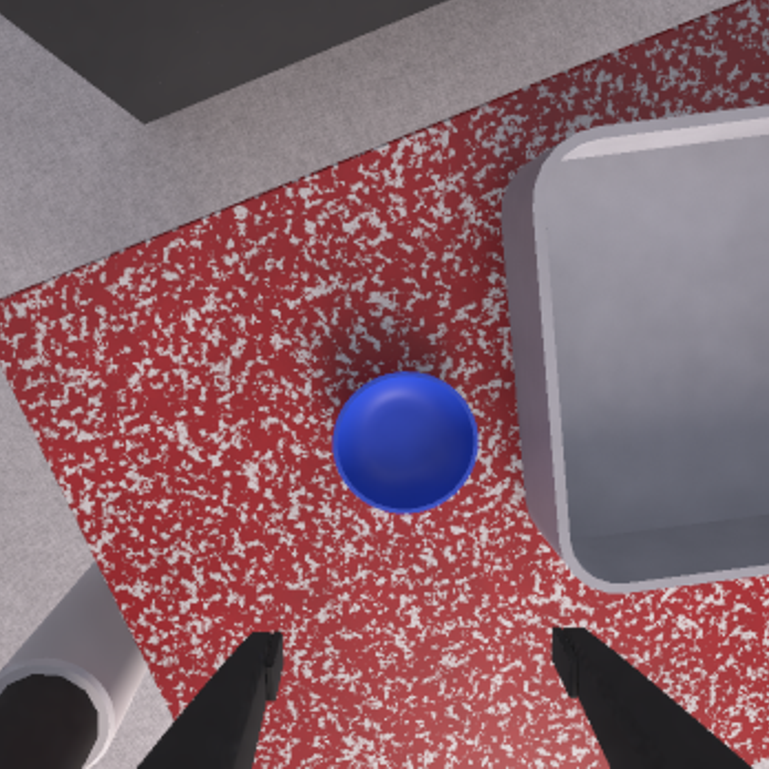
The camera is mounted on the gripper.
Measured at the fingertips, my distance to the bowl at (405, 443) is 25cm.
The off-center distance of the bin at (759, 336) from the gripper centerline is 24cm right.
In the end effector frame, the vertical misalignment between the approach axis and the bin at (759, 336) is 6cm up.
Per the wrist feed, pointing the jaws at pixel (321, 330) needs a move up.
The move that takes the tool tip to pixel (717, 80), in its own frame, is 20cm right, 21cm up and 26cm forward.
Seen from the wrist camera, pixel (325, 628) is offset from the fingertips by 4cm left.
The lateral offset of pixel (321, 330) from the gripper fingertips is 4cm left.
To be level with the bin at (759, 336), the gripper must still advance 26cm.
